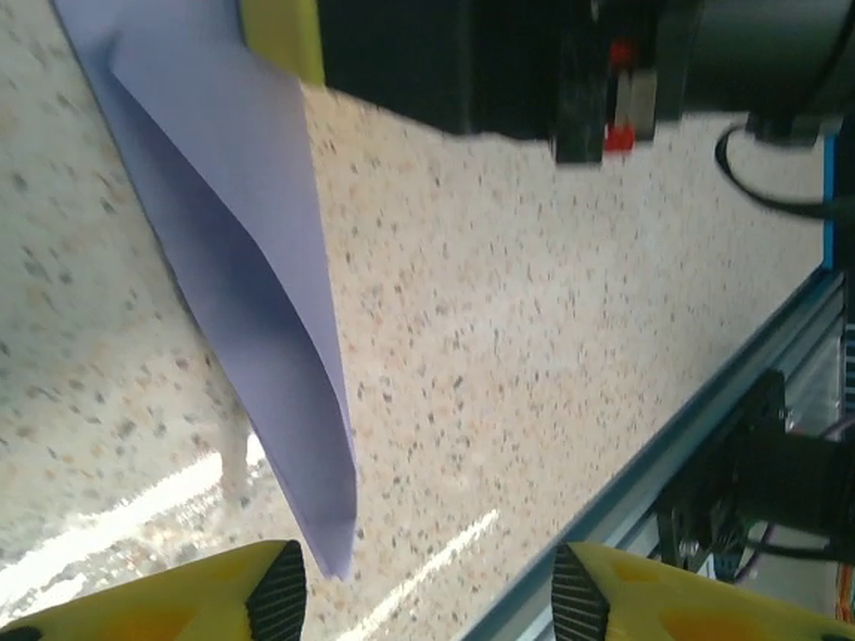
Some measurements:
Is the gripper going to be short of the paper at (x=206, y=120) even after moving 20 cm in the direction it points? Reply YES or NO. -> NO.
In which direction and by how much should the end effector translate sideways to align with the paper at (x=206, y=120)? -> Left by 5.7 cm.
In the camera on the hand, the paper at (x=206, y=120) is how much up or down from the gripper center line? -> Up by 6.0 cm.
